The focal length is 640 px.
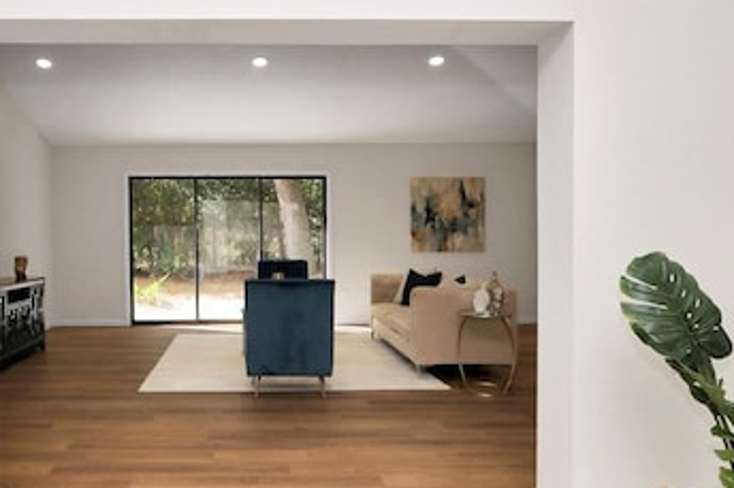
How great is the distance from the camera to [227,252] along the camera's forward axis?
896 cm

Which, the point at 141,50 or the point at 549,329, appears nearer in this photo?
the point at 549,329

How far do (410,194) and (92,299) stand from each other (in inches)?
184

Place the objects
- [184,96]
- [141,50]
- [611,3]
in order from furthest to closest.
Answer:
[184,96], [141,50], [611,3]

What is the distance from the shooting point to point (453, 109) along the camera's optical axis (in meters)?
8.25

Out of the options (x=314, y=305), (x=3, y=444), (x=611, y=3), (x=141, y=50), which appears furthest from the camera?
(x=141, y=50)

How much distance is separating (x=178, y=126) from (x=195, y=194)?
113 cm

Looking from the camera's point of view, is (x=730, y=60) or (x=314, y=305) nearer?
(x=730, y=60)

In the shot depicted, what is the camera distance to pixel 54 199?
830cm

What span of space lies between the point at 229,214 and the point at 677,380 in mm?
7020

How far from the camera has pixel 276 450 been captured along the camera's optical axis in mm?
3585

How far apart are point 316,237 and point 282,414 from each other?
494 cm

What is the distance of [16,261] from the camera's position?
609cm

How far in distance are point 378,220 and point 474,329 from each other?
3.84 m

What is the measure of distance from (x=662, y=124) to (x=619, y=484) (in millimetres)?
1402

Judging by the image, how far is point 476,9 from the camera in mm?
2566

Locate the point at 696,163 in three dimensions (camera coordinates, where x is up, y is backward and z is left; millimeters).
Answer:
(312, -2718, -1229)

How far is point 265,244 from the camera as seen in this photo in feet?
29.6

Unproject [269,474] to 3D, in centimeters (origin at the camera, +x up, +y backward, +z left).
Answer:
(-117, -322, 50)

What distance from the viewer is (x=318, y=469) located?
331 cm

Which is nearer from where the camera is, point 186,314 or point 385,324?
point 385,324

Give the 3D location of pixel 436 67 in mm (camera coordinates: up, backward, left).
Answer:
(1887, -7048, -685)

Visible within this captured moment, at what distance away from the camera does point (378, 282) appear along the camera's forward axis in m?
7.96
